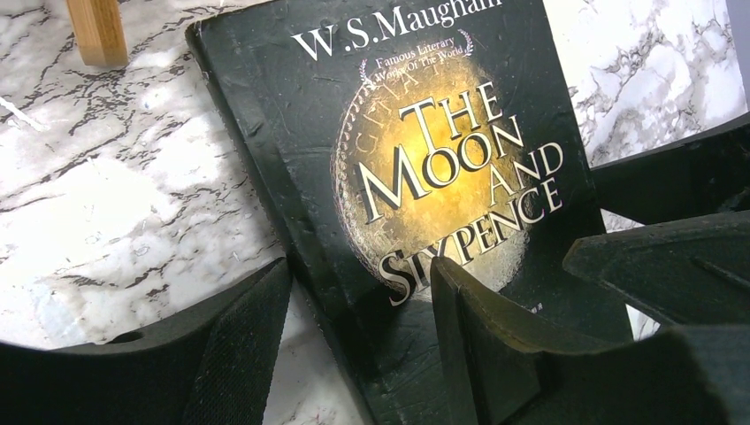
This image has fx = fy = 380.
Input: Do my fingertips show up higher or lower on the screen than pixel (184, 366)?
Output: Higher.
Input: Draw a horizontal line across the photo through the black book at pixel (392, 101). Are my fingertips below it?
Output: Yes.
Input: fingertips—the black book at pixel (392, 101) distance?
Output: Approximately 65 mm.
